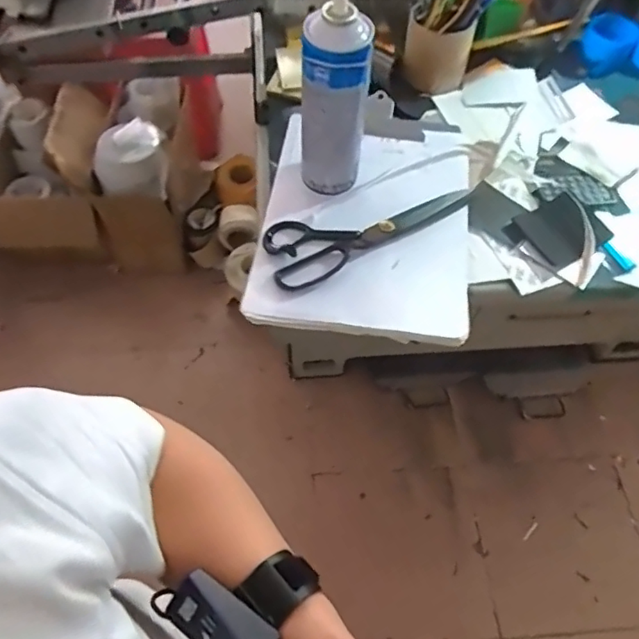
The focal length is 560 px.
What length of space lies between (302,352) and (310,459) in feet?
0.92

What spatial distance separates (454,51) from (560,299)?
75.6 cm

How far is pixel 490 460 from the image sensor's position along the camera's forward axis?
1406mm

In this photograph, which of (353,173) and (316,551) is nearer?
(353,173)

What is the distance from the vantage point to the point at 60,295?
5.600 ft

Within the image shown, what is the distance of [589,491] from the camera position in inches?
55.00

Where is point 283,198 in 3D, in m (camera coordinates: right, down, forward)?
(-0.043, -0.146, 0.673)

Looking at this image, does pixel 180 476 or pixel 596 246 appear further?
pixel 596 246

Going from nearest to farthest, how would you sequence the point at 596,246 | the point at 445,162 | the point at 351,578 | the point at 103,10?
the point at 596,246
the point at 445,162
the point at 103,10
the point at 351,578

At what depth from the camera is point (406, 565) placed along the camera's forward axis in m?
1.32

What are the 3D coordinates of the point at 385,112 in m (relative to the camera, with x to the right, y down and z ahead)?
(0.081, -0.254, 0.683)

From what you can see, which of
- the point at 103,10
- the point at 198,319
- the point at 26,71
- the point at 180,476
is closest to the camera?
the point at 180,476

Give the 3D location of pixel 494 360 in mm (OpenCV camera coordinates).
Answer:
(477, 112, 1510)

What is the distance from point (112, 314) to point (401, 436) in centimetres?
93.4

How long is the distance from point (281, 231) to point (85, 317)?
128.3 centimetres

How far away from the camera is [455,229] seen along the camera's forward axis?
0.61 meters

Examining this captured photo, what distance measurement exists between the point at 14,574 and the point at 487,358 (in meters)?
1.41

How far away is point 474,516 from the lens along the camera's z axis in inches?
53.44

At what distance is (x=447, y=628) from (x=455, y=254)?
3.320ft

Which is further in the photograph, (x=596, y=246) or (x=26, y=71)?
(x=26, y=71)

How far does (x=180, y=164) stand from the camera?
1613 millimetres

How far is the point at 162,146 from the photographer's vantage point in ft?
4.73

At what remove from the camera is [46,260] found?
5.629ft
